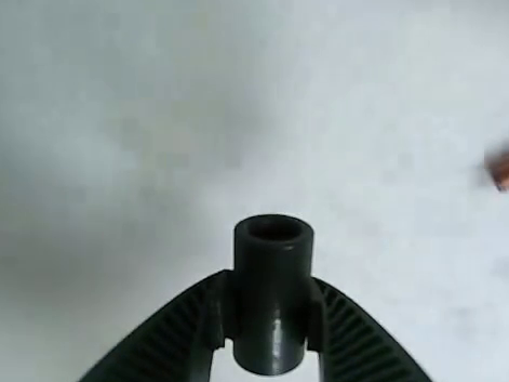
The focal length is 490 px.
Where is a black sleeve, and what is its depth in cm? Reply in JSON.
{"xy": [271, 248], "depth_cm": 11.2}
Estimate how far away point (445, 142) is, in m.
0.142
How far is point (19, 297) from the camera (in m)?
0.174
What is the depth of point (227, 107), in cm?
13.8
